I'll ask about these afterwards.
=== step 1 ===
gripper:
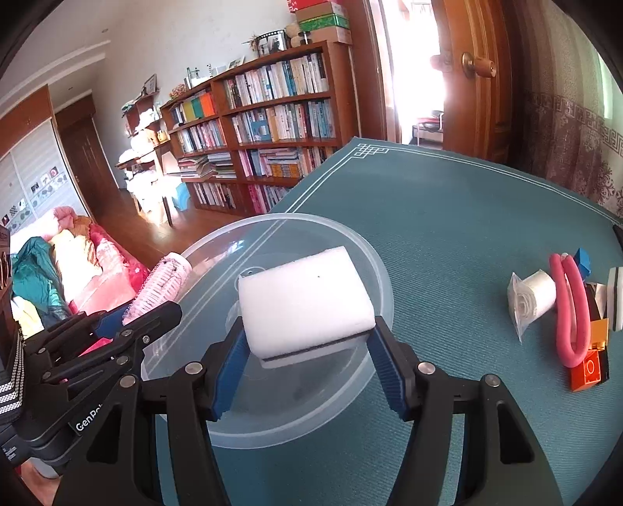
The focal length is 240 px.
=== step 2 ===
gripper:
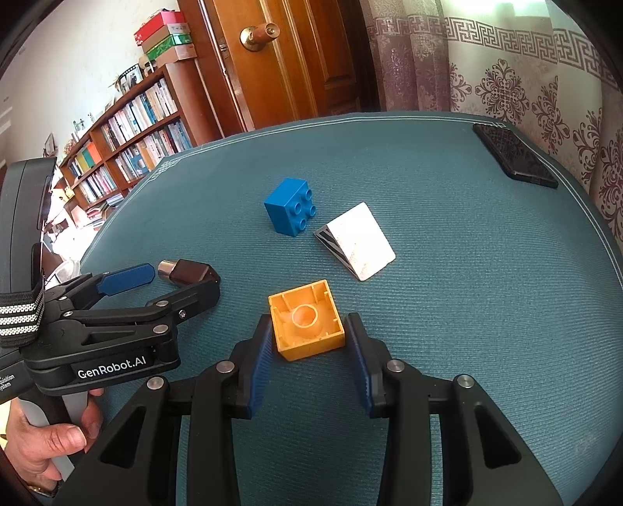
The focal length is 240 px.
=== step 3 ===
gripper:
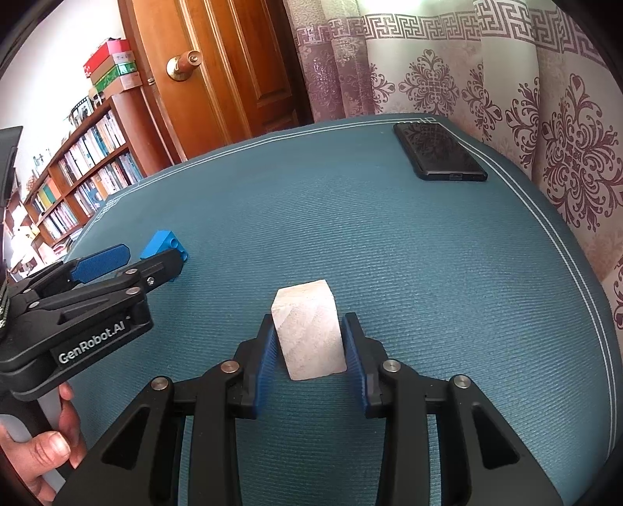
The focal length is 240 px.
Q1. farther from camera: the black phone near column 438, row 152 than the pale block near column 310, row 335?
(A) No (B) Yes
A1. B

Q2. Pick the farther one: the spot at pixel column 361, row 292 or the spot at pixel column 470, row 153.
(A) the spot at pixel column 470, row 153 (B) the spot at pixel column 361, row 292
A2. A

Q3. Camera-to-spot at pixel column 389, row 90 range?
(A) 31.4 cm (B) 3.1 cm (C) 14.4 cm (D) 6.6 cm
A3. A

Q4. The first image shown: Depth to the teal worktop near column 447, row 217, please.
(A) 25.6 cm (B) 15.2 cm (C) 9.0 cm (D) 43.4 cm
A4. A

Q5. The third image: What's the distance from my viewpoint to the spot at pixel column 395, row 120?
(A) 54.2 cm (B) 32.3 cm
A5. B

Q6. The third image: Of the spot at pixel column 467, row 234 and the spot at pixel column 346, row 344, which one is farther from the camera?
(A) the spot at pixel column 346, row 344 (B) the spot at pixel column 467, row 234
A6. B

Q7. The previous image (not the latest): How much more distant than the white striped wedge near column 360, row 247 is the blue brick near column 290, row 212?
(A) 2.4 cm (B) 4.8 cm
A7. A

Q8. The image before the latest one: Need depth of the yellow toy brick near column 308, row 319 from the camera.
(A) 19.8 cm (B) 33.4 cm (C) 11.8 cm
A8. C

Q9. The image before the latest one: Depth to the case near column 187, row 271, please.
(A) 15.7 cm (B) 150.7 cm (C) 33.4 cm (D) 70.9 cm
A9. A

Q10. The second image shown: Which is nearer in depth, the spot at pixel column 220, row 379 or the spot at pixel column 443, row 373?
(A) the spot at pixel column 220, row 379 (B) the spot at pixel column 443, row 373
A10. A

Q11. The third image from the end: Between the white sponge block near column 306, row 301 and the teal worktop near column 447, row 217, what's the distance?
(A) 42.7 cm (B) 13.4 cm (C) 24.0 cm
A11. C

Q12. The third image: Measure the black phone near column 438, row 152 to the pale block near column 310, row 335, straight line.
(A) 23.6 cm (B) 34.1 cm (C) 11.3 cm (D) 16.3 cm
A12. A

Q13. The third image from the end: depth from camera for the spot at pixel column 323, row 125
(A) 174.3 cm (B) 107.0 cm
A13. B

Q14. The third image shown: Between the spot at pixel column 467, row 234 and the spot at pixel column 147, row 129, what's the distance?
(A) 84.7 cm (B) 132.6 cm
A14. B

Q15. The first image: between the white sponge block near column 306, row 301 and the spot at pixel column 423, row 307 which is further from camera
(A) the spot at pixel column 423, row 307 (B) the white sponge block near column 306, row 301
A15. A

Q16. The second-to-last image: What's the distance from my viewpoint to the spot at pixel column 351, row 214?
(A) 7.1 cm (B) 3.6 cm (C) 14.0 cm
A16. C

